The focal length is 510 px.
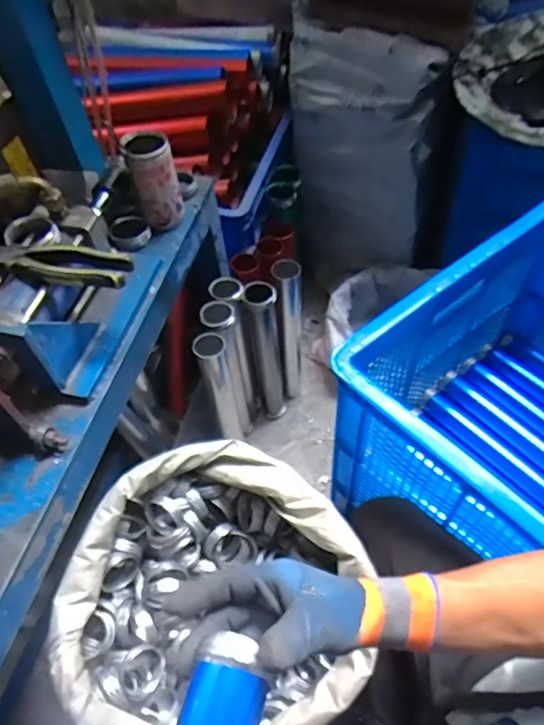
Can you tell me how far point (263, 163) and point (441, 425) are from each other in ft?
2.15

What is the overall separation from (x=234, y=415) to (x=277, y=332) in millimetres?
185

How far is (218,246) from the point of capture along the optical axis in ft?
3.05

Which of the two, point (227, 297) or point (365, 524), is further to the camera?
point (227, 297)

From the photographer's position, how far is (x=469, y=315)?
83.3cm

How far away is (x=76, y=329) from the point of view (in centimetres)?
62.0

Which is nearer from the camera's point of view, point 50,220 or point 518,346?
point 50,220

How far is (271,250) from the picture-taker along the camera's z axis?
96.1 cm

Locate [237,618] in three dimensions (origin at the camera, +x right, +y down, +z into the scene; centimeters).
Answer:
(-2.5, 18.8, 34.0)

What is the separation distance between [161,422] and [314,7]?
0.84m

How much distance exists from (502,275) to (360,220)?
43.2cm

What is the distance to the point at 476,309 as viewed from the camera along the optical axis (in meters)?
0.84

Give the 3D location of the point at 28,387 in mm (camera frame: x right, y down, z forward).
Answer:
(-272, 36, 590)

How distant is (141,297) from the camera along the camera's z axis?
711mm

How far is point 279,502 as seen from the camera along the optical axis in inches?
24.24

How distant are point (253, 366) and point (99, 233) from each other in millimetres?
419

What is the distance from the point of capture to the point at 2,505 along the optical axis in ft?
1.72

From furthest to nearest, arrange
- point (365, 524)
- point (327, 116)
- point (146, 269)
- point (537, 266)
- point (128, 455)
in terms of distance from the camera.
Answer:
1. point (327, 116)
2. point (128, 455)
3. point (537, 266)
4. point (146, 269)
5. point (365, 524)

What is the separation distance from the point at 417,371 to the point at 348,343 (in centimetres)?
25.6

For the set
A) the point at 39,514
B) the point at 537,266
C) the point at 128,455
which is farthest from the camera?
the point at 128,455

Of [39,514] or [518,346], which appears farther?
[518,346]

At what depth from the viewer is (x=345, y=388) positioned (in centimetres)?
63.6

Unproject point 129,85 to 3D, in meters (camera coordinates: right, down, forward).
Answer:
(-0.235, -0.449, 0.971)
